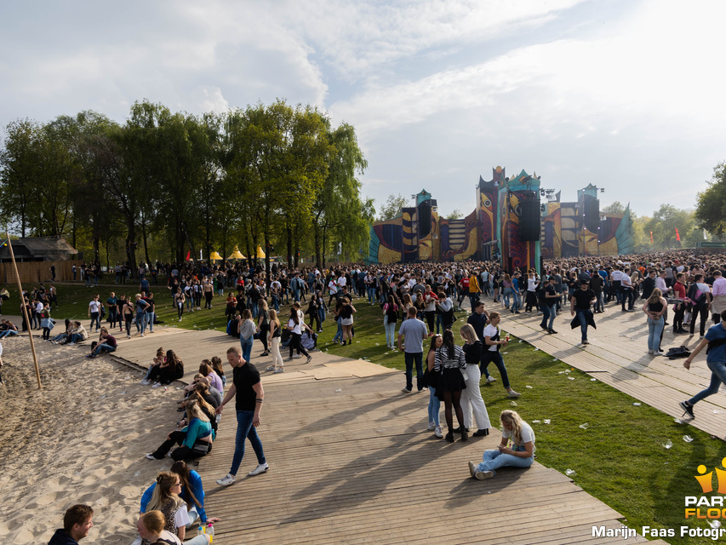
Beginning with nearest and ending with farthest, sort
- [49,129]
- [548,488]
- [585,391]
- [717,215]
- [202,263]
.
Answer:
[548,488] < [585,391] < [202,263] < [49,129] < [717,215]

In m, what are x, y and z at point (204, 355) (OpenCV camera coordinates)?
(-4.72, 2.47, 13.93)

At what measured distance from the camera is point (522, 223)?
25.1 m

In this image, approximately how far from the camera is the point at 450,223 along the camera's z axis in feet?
195

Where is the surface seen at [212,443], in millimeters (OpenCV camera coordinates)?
(-2301, 2604, 7149)

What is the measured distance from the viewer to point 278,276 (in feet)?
86.5

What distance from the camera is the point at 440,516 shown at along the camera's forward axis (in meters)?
5.08

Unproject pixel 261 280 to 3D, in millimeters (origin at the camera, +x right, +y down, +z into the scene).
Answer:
(-4792, 381, 22202)

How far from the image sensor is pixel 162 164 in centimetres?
3322

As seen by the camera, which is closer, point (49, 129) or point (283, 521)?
point (283, 521)

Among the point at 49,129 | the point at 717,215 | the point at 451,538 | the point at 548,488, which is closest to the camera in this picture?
the point at 451,538

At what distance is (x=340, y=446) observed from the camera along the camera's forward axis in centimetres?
698

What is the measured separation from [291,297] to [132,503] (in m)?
21.1

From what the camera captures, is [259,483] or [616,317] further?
[616,317]

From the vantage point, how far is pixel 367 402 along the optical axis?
29.6 feet

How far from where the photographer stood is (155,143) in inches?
1308

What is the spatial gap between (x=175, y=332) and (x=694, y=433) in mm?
17182

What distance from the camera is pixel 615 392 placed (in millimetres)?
9023

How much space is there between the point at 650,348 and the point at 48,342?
2218 centimetres

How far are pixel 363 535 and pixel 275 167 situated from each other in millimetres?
29265

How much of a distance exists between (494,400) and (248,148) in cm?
2777

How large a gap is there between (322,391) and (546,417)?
4351mm
